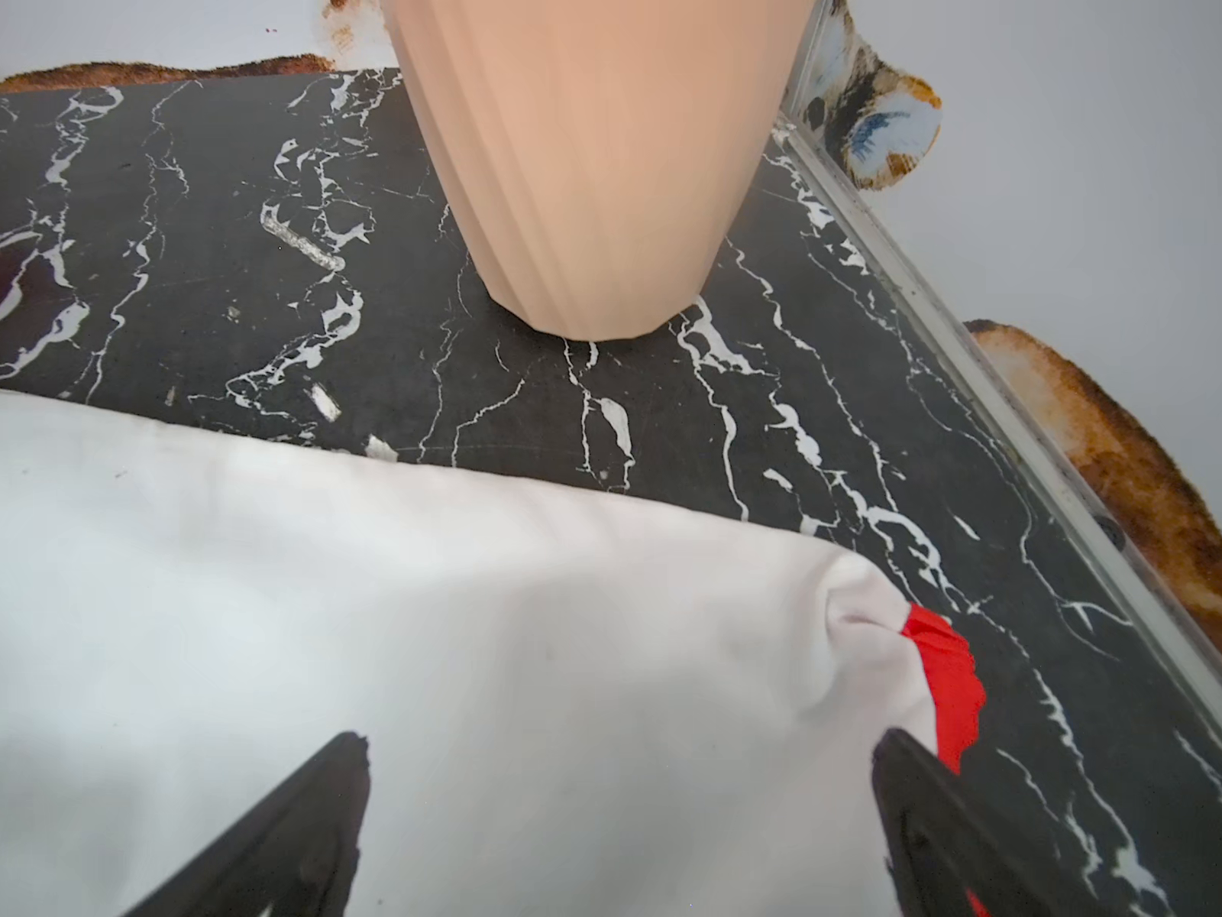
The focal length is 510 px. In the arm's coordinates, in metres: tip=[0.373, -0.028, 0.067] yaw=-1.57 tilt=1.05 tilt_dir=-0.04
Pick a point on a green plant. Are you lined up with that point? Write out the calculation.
Green plant: pixel (592, 158)
Where the gripper would land if it went straight down: (616, 779)
Gap right in the picture ≈ -0.013 m
Gap up in the picture ≈ 0.134 m
Picture right, in the arm's axes = (cos(yaw), sin(yaw)) = (cos(-1.57), sin(-1.57)) = (0.001, -1.000)
Picture up, in the arm's axes = (-sin(yaw), cos(yaw)) = (1.000, 0.001)
Move = gap right × picture right + gap up × picture up = -0.013 × (0.001, -1.000) + 0.134 × (1.000, 0.001) = (0.134, 0.013) m
Goal = tip + move = (0.373, -0.028) + (0.134, 0.013) = (0.507, -0.015) m
Distance to move = √(0.134² + 0.013²) = 0.135 m
Lined up (within 0.02 m)? 0.135 ≥ 0.02, so no
